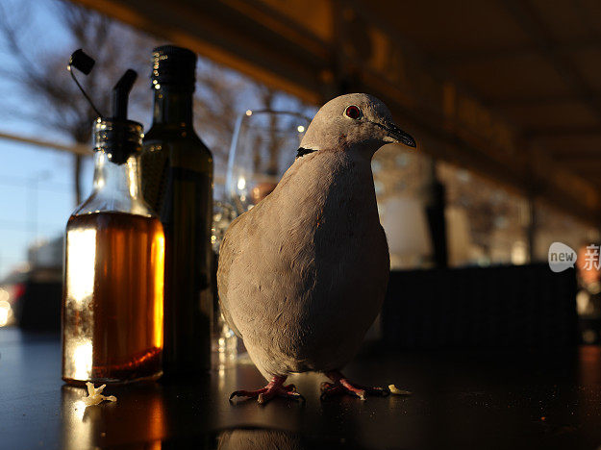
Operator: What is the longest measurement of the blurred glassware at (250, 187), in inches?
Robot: approx. 9.1 in
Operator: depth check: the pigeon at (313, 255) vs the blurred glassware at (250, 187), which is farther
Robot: the blurred glassware
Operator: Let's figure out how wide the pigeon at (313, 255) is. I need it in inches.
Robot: approx. 4.4 in
